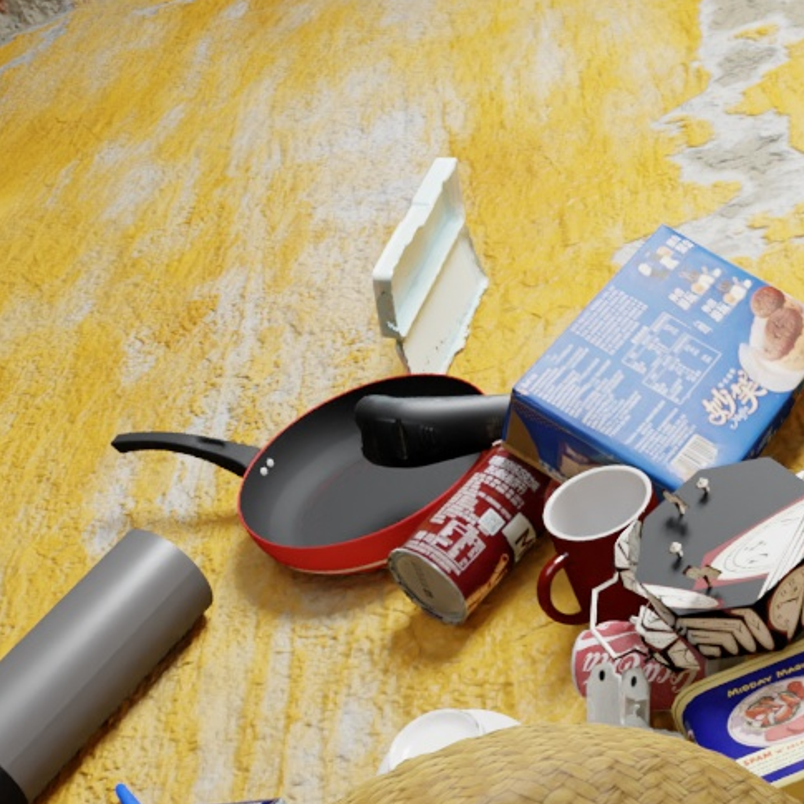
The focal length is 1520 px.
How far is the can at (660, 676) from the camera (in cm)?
92.1
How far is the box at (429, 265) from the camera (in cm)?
130.3
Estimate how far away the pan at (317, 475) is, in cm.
120.5
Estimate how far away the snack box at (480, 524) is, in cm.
106.6
